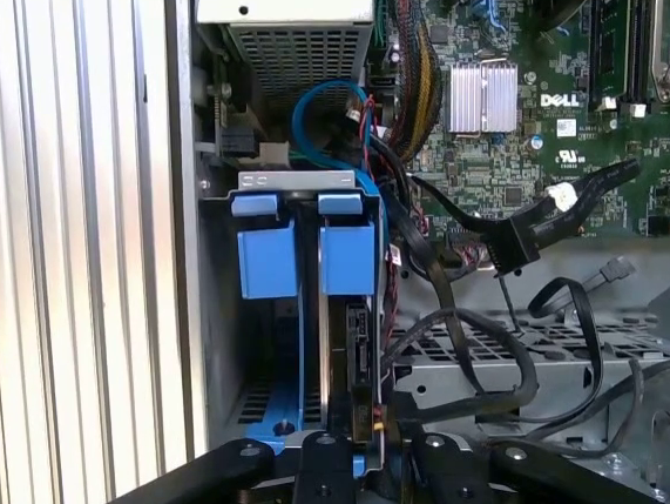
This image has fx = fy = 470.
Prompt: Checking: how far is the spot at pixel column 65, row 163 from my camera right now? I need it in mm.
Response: 328 mm

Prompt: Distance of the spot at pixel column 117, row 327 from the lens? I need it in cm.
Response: 33.6 cm

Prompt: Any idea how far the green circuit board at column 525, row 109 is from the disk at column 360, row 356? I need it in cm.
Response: 21.8 cm

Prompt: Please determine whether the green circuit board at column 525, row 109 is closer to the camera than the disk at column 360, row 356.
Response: No

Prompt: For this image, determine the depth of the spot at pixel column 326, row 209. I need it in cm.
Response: 17.3 cm

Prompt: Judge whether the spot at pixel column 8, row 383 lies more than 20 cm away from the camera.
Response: Yes

